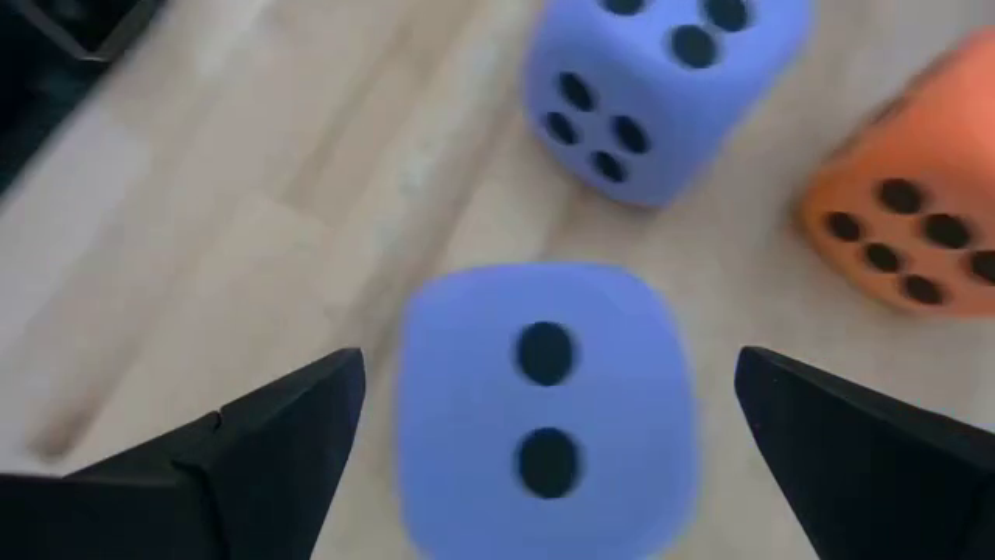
If the big dice at pixel column 899, row 196 drifted to the right in the image and the purple die at pixel column 562, row 402 didn't move, would the two get closer horizontally?
Answer:
no
If this picture were rotated 180 degrees, would the purple die at pixel column 562, row 402 end up to the left or right of the big dice at pixel column 899, row 196?
Answer:
right
